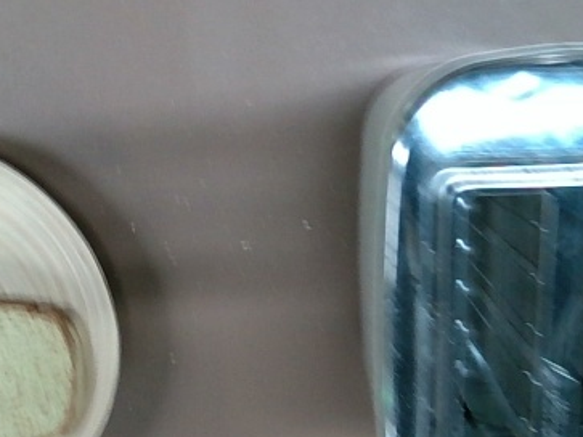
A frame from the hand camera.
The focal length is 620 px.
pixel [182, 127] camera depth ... 448 millimeters.
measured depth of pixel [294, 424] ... 492 millimeters.
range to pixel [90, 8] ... 434 millimeters.
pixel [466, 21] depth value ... 423 millimeters.
